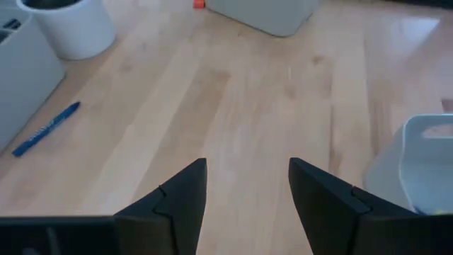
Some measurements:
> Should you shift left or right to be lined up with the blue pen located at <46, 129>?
For the blue pen located at <46, 129>, it's left.
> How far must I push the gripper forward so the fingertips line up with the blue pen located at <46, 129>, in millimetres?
Roughly 149 mm.
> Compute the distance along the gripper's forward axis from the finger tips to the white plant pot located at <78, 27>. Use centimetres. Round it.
24 cm more.
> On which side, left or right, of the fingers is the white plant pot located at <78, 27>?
Left, no doubt.
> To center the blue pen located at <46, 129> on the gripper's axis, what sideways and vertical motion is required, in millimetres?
To center the blue pen located at <46, 129> on the tool axis, the gripper moves 221 mm left and 34 mm down.
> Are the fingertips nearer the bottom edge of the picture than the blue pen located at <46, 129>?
Yes.
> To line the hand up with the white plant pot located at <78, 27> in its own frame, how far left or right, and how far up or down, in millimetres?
It's 216 mm left and 80 mm up in the gripper's frame.
